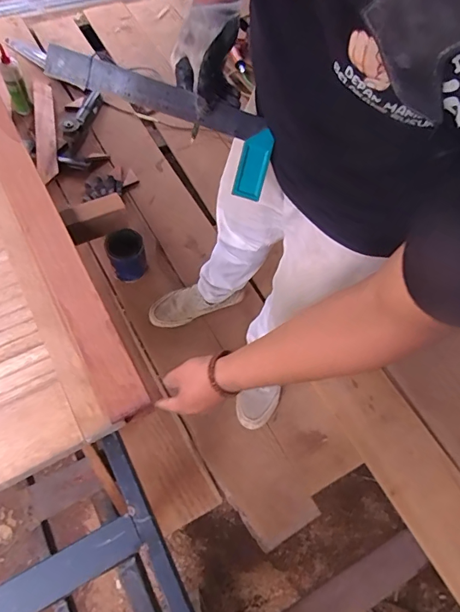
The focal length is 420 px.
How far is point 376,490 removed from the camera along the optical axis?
5.961 ft

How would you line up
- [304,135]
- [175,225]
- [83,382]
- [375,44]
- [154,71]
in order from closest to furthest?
[375,44], [304,135], [83,382], [175,225], [154,71]

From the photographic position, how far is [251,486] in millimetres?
1038

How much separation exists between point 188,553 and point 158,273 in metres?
1.091

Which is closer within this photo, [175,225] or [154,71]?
[175,225]

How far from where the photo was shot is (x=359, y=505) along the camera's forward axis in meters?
1.752

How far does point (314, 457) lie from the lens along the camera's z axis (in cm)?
109.8

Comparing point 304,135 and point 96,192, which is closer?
point 304,135

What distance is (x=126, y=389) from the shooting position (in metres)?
0.636

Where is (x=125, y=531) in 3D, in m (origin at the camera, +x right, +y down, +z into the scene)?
(-0.161, 0.348, 0.655)

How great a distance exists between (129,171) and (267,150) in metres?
1.014

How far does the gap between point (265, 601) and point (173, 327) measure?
1.121 metres

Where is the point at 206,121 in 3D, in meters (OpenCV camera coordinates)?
(-0.031, -0.247, 0.569)

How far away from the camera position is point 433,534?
40.11 inches

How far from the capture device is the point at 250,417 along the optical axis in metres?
1.088

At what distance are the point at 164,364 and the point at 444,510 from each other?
81.1 cm

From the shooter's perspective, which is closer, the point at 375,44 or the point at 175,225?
the point at 375,44

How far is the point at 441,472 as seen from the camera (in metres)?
1.091

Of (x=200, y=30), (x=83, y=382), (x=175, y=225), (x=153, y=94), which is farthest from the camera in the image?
(x=175, y=225)

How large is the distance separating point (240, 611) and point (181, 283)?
1.219 m

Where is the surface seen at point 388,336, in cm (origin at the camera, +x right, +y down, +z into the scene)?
(12.9, 2.5, 34.5)

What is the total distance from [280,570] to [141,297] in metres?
1.171

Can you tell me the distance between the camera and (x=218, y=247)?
39.79 inches
